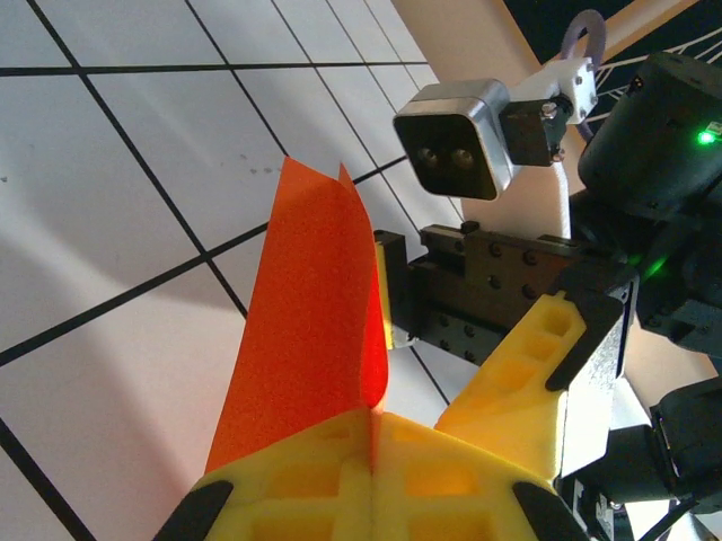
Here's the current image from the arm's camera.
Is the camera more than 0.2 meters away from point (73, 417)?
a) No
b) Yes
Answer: a) No
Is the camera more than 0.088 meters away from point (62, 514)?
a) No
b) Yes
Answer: b) Yes
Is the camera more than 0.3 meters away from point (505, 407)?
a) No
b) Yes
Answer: a) No
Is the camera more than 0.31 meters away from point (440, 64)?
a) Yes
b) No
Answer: a) Yes
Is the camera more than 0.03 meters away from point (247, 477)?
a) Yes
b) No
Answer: a) Yes
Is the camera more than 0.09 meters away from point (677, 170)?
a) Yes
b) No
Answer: a) Yes
